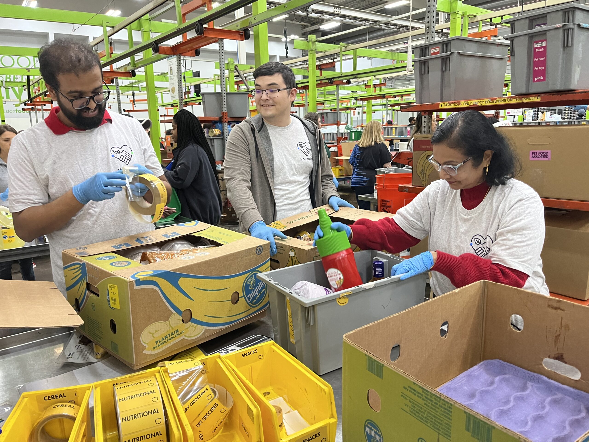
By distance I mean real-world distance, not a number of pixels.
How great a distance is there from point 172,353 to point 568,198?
75.0 inches

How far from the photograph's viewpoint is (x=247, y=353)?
1.08m

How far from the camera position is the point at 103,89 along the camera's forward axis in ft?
5.23

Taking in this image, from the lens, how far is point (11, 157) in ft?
4.87

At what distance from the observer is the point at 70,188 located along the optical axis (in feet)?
5.09

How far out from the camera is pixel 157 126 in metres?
6.73

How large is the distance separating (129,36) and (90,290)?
518 cm

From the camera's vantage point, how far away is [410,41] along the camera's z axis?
4.72 meters

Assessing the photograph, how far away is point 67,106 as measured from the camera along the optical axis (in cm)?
152

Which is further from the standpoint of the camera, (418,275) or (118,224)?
(118,224)

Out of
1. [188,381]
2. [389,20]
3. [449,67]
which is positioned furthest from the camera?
[389,20]

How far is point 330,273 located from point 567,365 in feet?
2.28

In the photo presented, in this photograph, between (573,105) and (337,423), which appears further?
(573,105)

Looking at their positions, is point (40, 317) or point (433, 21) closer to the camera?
point (40, 317)

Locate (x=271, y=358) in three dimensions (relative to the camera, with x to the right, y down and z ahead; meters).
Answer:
(-0.06, 0.37, 1.11)

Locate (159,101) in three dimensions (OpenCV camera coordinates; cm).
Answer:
(-550, -486, 1680)

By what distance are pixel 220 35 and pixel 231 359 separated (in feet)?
9.95

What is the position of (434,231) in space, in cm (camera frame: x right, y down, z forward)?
(56, 4, 165)

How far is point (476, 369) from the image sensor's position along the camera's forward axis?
1138 millimetres

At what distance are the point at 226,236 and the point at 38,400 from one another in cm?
84

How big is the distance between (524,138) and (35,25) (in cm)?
1306

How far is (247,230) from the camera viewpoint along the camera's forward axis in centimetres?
200

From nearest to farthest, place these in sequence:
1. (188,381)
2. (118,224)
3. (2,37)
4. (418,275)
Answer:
(188,381) → (418,275) → (118,224) → (2,37)
